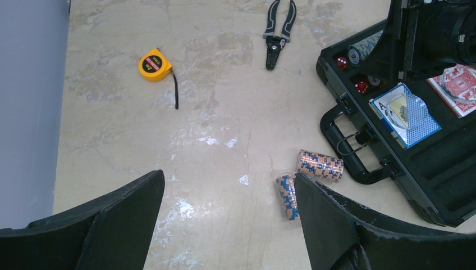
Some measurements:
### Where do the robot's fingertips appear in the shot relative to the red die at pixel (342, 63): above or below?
In the shot, the robot's fingertips are below the red die at pixel (342, 63).

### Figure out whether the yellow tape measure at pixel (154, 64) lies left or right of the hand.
The answer is left.

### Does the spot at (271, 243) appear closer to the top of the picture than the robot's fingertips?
No.

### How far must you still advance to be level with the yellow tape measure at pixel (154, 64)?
It's 337 mm.

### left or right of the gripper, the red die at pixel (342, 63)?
right

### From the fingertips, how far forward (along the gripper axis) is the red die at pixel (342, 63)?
The red die at pixel (342, 63) is 298 mm ahead.

